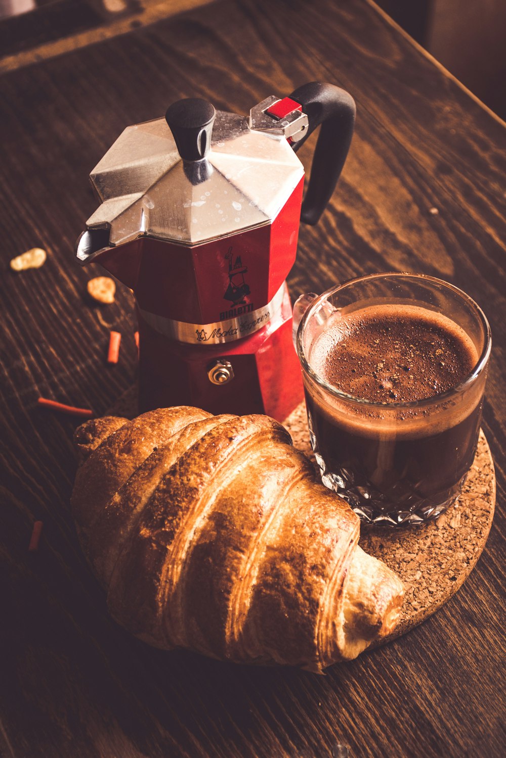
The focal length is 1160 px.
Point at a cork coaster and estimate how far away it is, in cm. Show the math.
Location: (422, 544)
Endpoints: (127, 389), (476, 559)
Apparent size = sqrt((476 - 127)**2 + (559 - 389)**2) = 388 px
Actual size ~ 16.6 cm
Distance = focal length * actual size / apparent size = 1160 * 16.6 / 388 = 49.6 cm
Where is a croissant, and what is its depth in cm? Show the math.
Location: (227, 540)
Endpoints: (77, 445), (381, 636)
Apparent size = sqrt((381 - 77)**2 + (636 - 445)**2) = 359 px
Actual size ~ 13.8 cm
Distance = focal length * actual size / apparent size = 1160 * 13.8 / 359 = 44.6 cm
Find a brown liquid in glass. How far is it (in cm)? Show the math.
Location: (389, 380)
Endpoints: (386, 305), (404, 509)
Apparent size = sqrt((404 - 386)**2 + (509 - 305)**2) = 205 px
Actual size ~ 8.4 cm
Distance = focal length * actual size / apparent size = 1160 * 8.4 / 205 = 47.5 cm
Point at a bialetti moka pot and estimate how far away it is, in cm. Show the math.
Location: (215, 242)
Endpoints: (191, 403), (236, 114)
Apparent size = sqrt((236 - 191)**2 + (403 - 114)**2) = 292 px
Actual size ~ 12.1 cm
Distance = focal length * actual size / apparent size = 1160 * 12.1 / 292 = 48.1 cm
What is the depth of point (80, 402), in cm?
57.2
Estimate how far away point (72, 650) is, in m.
0.48
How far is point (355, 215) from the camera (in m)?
0.65
